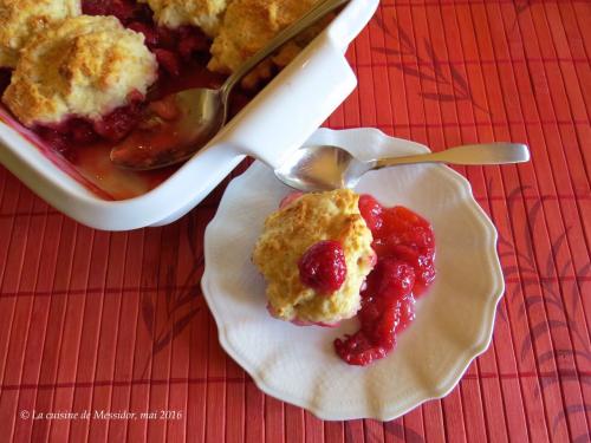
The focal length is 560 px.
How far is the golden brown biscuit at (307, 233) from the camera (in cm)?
28.9
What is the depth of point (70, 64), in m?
0.29
